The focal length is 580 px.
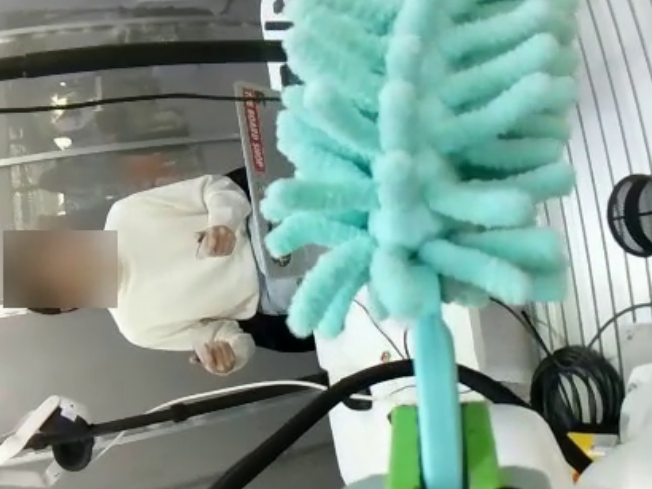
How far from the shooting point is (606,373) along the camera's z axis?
54.5cm

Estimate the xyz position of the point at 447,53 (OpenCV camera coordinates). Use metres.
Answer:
(0.025, -0.041, 0.117)

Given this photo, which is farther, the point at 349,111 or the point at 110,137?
the point at 110,137

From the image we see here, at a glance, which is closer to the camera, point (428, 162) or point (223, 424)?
point (428, 162)

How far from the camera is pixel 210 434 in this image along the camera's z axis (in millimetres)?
2207

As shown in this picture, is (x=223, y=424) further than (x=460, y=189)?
Yes

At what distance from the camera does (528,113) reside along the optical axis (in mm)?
115

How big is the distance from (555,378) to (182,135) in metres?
2.409

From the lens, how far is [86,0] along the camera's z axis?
8.921 feet

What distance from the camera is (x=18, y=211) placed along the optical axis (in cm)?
238.8

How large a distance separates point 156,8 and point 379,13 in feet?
10.213

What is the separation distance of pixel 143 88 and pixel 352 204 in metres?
2.790

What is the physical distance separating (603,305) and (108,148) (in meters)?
2.469

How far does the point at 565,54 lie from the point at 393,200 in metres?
0.050

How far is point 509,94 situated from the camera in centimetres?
11.4

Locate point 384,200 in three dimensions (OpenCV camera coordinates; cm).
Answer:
(1.1, -0.9, 11.5)

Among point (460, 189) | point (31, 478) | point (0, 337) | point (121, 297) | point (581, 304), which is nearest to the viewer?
point (460, 189)

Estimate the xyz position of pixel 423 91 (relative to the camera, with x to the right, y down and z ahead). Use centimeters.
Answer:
(2.0, -3.2, 11.6)

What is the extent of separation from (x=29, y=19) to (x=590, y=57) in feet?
9.629

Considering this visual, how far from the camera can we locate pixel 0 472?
84.0 cm

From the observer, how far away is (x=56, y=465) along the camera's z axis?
2.934ft

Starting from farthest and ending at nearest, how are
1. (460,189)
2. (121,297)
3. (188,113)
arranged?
1. (188,113)
2. (121,297)
3. (460,189)

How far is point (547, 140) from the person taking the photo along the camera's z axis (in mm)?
118
